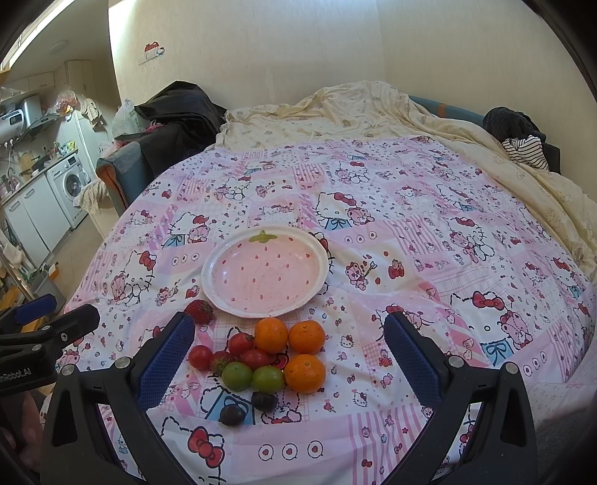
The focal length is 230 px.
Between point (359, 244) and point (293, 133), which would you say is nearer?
point (359, 244)

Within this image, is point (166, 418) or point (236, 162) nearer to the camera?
point (166, 418)

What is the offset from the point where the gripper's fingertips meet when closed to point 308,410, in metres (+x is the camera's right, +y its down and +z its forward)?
(0.018, 0.127, 0.062)

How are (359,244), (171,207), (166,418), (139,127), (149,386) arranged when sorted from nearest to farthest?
(149,386) < (166,418) < (359,244) < (171,207) < (139,127)

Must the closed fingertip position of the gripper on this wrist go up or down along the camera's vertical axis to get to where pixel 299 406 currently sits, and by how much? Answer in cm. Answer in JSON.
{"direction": "down", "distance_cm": 12.7}

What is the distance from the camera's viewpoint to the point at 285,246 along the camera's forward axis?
41.5 centimetres

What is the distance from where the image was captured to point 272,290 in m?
0.349

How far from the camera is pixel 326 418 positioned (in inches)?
7.00

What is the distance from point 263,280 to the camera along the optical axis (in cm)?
36.5

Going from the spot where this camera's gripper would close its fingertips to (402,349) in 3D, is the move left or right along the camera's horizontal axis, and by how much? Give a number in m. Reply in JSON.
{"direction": "right", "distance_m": 0.049}

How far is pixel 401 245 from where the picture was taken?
0.348 m

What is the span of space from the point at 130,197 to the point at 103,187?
0.317m

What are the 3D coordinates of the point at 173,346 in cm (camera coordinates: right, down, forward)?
(-5.1, 4.3, 8.6)

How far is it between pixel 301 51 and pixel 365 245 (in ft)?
5.353

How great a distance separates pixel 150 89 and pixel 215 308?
69.68 inches

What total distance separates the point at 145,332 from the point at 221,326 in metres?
0.119

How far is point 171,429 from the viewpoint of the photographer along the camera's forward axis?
161 millimetres

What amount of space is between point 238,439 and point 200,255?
310mm

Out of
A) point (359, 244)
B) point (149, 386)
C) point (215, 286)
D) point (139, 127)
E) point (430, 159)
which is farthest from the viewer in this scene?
point (139, 127)

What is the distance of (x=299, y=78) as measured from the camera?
132.1cm

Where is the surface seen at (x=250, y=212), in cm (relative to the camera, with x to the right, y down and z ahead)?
(-8.5, -7.9, 49.6)

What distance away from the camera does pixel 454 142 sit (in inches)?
26.31

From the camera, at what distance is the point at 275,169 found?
25.86 inches

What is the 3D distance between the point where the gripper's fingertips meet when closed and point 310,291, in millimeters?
190

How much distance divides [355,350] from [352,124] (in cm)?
120.1

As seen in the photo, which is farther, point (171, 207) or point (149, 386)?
point (171, 207)

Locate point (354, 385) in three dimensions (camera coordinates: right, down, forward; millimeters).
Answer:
(70, 147, 209)
